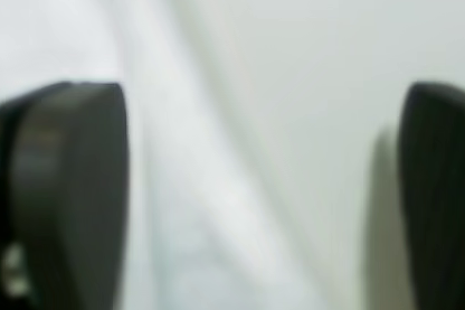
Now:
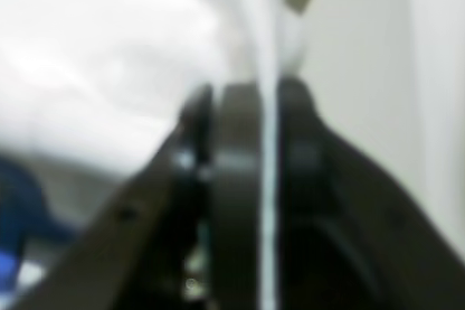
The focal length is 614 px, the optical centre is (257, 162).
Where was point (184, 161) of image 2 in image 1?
on the gripper
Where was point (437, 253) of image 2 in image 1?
on the gripper
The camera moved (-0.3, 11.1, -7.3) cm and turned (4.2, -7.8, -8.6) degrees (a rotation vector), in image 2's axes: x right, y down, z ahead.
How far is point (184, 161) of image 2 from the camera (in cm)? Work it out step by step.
In image 1: it moves with the camera, so can't triangulate
Depth by eye ~ 9.6 cm
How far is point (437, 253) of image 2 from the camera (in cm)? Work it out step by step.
In image 1: it moves with the camera, so can't triangulate
Depth by eye ~ 7.6 cm
